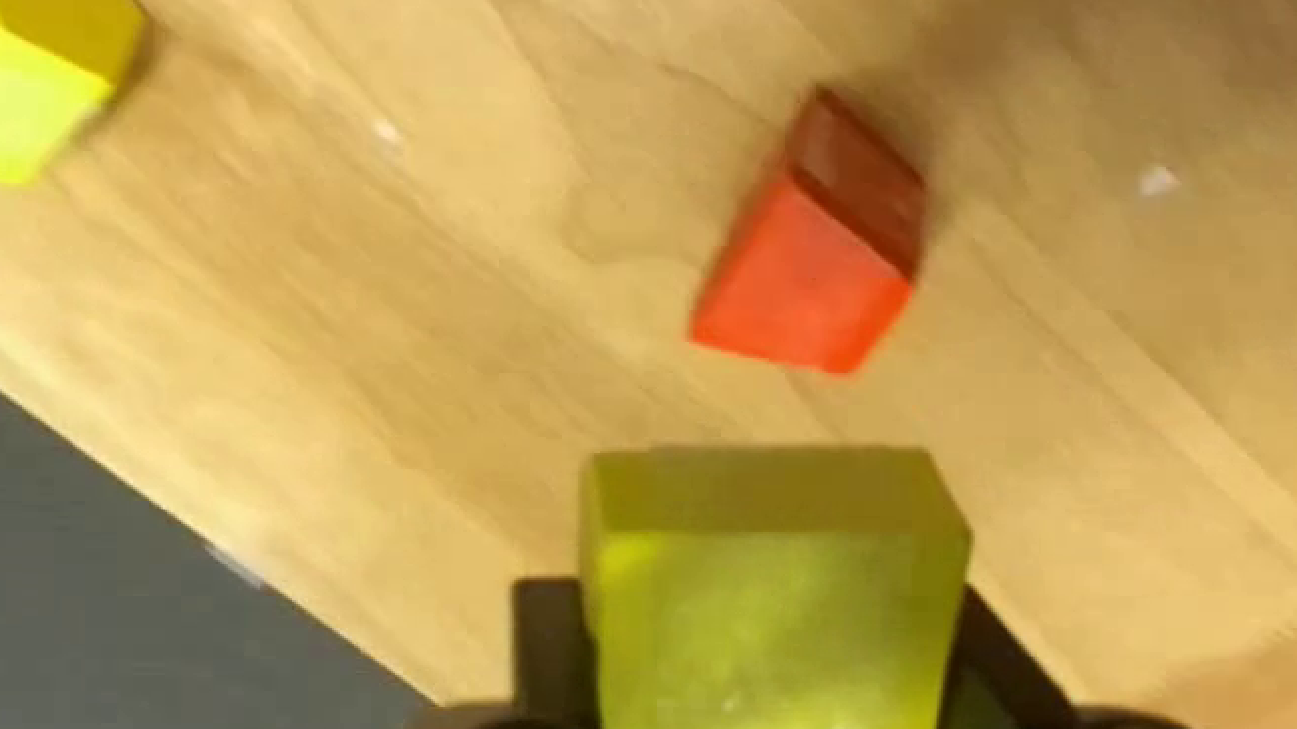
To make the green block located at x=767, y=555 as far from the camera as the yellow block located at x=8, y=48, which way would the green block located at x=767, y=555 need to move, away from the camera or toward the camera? away from the camera
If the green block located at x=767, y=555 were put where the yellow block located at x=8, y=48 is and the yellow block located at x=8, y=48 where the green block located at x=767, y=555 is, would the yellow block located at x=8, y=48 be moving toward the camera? yes
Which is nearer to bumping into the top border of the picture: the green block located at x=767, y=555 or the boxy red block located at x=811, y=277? the boxy red block
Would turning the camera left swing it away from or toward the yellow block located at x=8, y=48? toward
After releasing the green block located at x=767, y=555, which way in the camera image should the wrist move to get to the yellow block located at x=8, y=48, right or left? left
